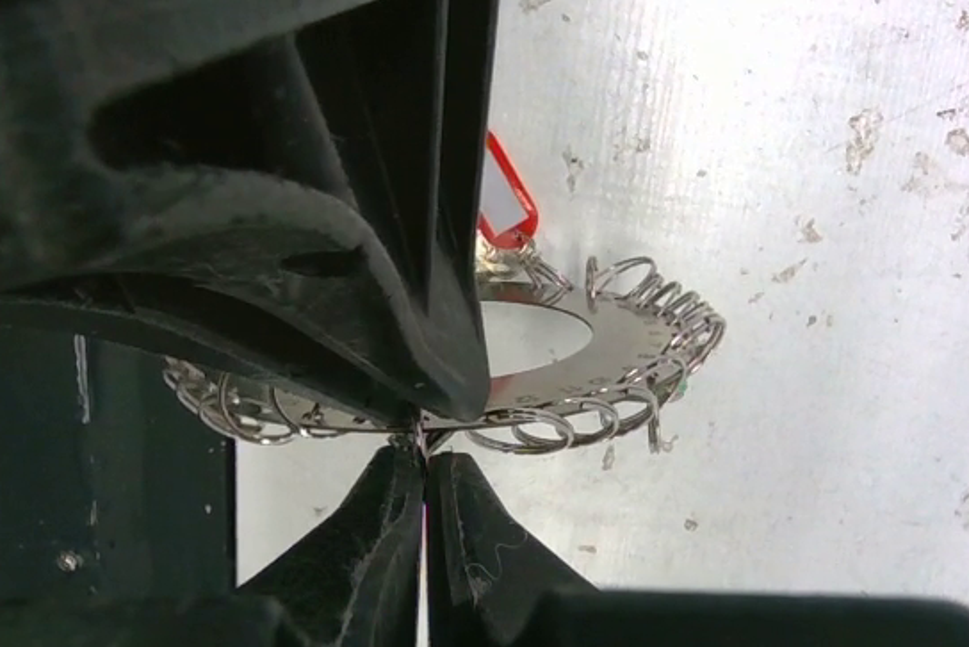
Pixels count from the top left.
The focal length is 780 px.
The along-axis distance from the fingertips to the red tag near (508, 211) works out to 14.8 cm.
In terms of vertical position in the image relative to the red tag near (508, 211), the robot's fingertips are further down.
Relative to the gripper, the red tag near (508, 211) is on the right.
